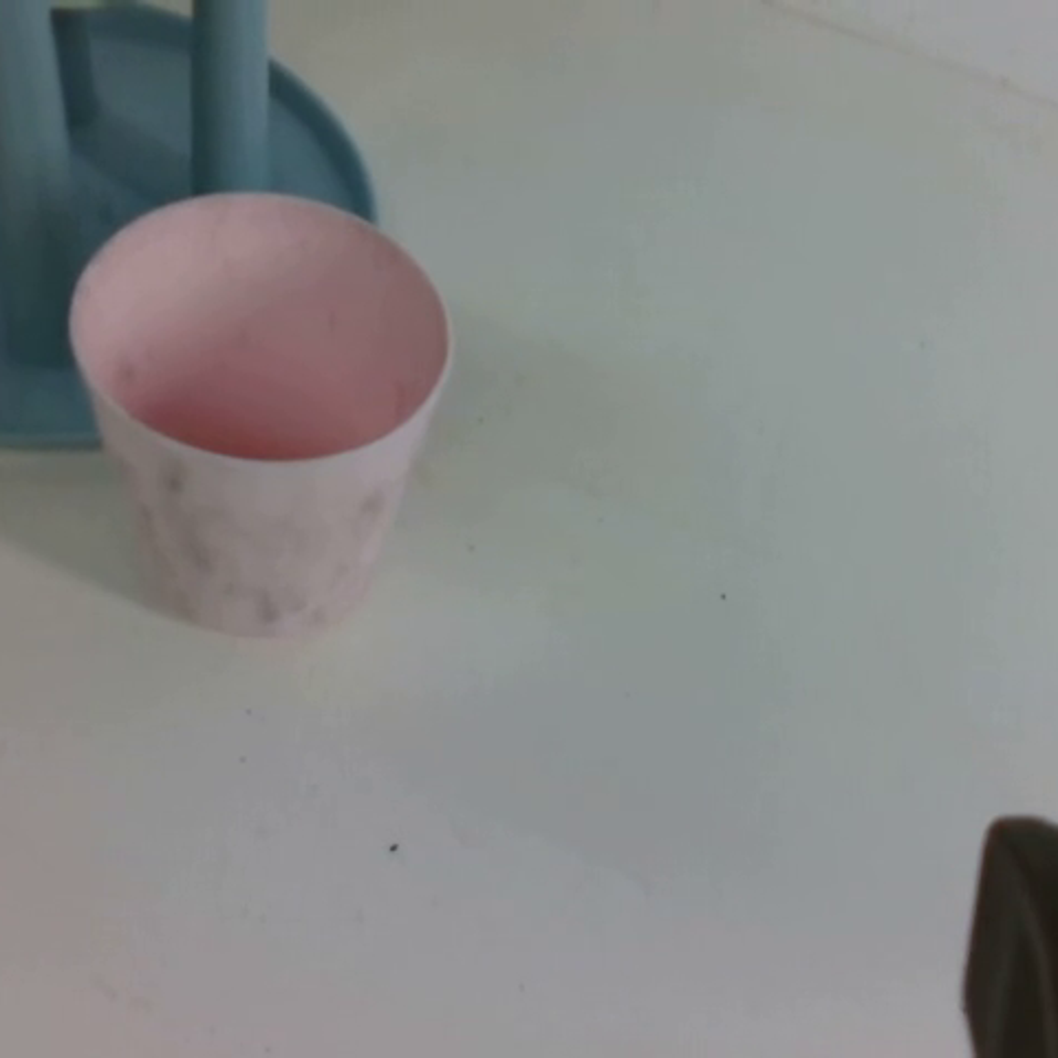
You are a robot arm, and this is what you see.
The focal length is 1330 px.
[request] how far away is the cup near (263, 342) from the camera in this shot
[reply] It's about 32.7 centimetres away.
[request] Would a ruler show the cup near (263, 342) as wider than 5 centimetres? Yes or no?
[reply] Yes.
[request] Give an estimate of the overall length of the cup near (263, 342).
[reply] It's 10.3 centimetres long.
